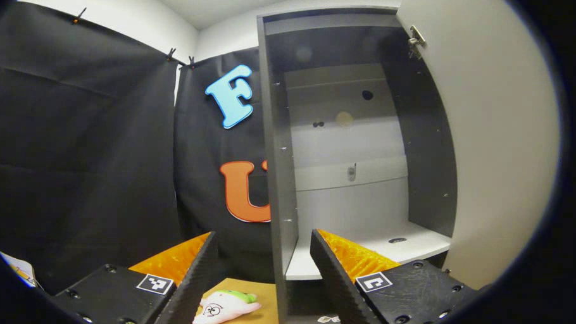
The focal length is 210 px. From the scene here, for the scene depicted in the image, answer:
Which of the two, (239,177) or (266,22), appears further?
(239,177)

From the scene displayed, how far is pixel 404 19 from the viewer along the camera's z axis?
28.3 centimetres

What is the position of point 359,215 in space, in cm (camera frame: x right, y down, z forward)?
(19.5, 16.5, 50.7)

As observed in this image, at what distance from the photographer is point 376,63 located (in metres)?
0.541

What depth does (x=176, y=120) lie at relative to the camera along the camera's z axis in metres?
0.884

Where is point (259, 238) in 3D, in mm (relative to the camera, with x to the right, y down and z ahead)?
(-103, 343, 742)

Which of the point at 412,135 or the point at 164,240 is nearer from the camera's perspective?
the point at 412,135

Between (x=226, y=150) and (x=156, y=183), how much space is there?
36.2 cm

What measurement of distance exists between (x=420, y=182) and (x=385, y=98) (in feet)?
0.969

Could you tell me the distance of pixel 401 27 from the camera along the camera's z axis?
1.006ft

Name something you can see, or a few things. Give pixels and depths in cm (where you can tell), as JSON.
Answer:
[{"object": "white plush toy", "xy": [224, 306]}, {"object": "dark cabinet", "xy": [275, 168], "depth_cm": 29.4}]

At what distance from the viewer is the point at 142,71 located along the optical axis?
0.664 metres

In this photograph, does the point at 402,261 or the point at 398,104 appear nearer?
the point at 402,261

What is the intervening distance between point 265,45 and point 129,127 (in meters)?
0.694

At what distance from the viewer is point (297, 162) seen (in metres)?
0.557

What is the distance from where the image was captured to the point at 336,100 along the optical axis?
56.0 centimetres

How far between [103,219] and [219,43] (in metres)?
1.639

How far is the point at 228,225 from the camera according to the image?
0.776m
